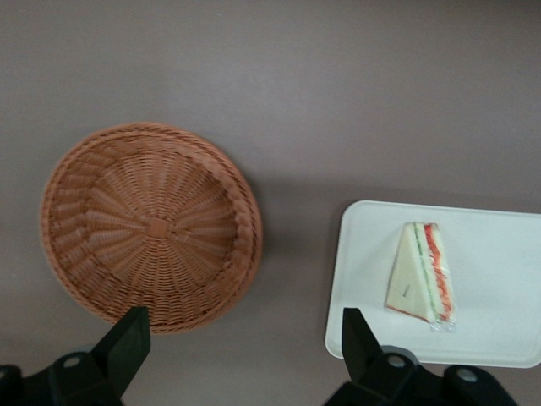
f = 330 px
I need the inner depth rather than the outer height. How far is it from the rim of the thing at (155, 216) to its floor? 4.5 cm
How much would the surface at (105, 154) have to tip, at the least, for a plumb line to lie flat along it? 30°
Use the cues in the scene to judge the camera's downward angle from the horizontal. 78°
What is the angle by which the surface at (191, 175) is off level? 1°
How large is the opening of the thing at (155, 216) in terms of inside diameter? 27.4 cm
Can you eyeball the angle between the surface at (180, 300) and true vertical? 38°
